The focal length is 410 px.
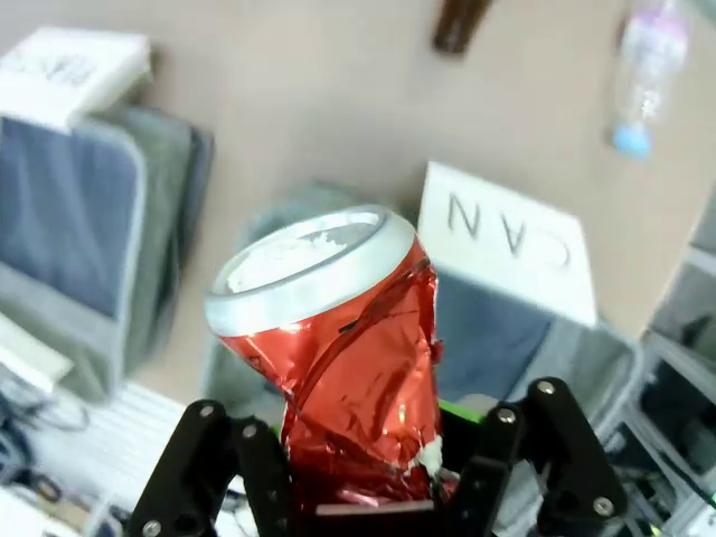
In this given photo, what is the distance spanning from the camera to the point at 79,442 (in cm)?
57.9

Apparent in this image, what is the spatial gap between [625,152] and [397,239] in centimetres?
30.2

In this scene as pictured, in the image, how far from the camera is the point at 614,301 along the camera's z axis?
0.33m

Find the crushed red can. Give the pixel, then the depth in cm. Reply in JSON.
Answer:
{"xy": [346, 337], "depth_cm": 9.9}

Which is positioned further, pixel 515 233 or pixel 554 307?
pixel 515 233

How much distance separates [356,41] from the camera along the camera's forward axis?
26.6 cm

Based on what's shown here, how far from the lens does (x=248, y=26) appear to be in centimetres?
26.0

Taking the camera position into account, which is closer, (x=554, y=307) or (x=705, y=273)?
(x=554, y=307)

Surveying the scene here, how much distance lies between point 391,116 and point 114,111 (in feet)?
0.66

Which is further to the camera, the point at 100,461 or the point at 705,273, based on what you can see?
the point at 705,273

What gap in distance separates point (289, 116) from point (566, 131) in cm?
21.8

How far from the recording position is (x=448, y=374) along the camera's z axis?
0.35 m

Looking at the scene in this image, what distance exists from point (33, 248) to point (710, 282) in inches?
74.13

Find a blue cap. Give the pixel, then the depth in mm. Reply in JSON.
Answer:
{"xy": [632, 140], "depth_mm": 254}

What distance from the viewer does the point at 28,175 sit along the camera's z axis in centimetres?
27.5

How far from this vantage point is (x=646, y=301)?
0.33 meters

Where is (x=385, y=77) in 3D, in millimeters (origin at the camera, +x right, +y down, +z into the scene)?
(20, -145, 274)

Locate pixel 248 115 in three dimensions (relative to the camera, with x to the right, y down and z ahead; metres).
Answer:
(-0.082, -0.120, 0.283)

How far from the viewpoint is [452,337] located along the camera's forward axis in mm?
335
